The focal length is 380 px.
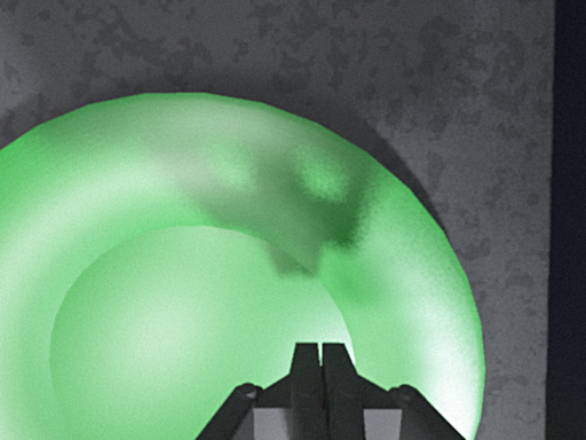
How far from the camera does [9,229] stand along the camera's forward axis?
141 millimetres

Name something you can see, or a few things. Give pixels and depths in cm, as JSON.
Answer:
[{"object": "plate", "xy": [212, 269], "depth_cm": 15.1}]

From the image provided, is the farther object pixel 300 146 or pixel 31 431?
pixel 31 431

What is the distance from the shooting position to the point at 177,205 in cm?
14.3

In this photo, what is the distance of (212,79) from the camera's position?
14.1 cm

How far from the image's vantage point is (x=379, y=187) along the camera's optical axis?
0.133 meters

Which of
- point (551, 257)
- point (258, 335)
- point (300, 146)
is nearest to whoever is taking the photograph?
point (300, 146)

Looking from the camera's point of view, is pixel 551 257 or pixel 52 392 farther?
pixel 551 257

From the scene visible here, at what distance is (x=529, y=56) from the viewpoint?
138mm

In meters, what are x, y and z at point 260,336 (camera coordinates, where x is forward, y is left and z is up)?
(0.157, 0.014, -0.048)

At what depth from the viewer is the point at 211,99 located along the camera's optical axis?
12.7cm

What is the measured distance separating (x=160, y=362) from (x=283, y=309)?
57mm

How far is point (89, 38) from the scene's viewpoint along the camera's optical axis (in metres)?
0.139

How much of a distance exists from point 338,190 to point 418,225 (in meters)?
0.031

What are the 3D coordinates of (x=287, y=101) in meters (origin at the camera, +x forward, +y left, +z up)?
(0.142, 0.002, 0.045)

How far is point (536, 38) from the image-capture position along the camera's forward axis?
136mm

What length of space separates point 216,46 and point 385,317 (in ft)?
0.396

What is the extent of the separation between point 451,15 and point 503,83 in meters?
0.031
